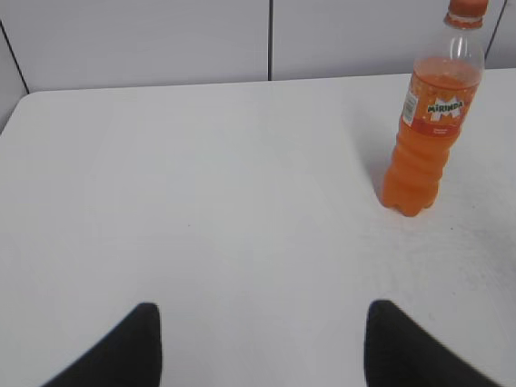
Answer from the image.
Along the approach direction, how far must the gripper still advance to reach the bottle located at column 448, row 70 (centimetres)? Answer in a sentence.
Projected onto the approach axis, the distance from the fingertips to the bottle located at column 448, row 70 comes to 31.8 cm.
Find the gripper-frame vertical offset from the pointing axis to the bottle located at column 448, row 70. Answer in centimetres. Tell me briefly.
Move the gripper 4.2 cm up.
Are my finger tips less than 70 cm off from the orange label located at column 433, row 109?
Yes.
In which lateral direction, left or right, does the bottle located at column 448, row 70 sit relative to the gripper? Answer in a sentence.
The lateral correction needed for the bottle located at column 448, row 70 is to the right.
